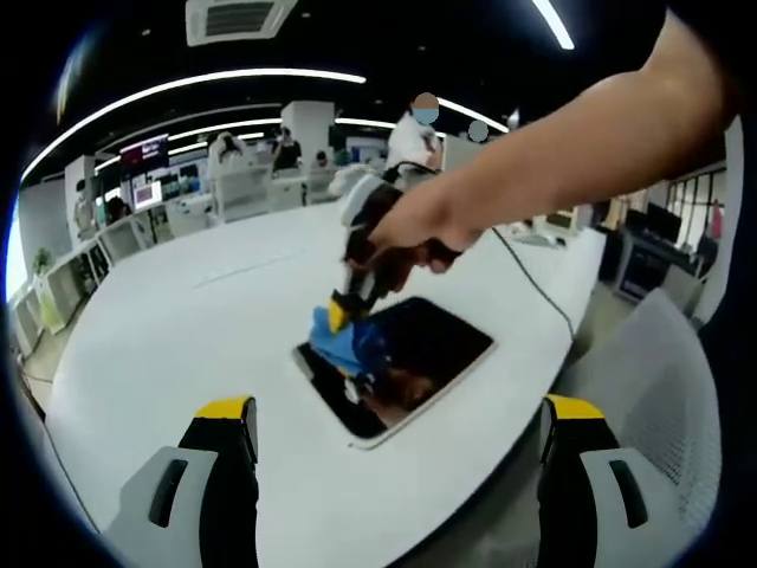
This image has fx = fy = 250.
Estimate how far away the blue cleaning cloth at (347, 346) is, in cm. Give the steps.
Actual size ~ 5.7 cm
Endpoints: (341, 369), (355, 322)
Size in pixels = sqrt((355 - 341)**2 + (369 - 322)**2) = 49 px
Depth = focal length * actual size / size in pixels = 250 * 5.7 / 49 = 29.1 cm
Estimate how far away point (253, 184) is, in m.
1.691
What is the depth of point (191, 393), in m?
0.209
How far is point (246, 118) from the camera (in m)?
4.259
